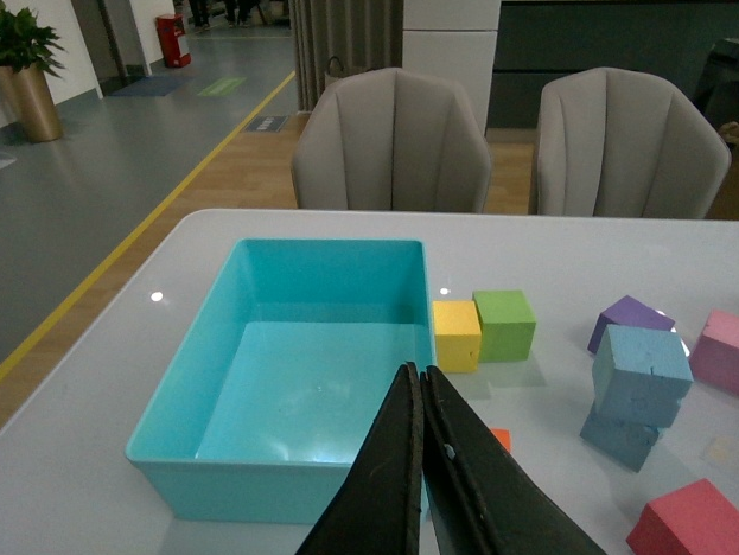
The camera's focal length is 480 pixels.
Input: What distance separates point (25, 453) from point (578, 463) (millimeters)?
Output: About 533 mm, straight-line.
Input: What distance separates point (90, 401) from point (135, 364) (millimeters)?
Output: About 63 mm, straight-line.
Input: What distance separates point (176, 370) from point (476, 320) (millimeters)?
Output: About 306 mm, straight-line.
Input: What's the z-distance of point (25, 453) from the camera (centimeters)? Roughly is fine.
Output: 46 cm.
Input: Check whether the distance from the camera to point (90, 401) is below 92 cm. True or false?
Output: true
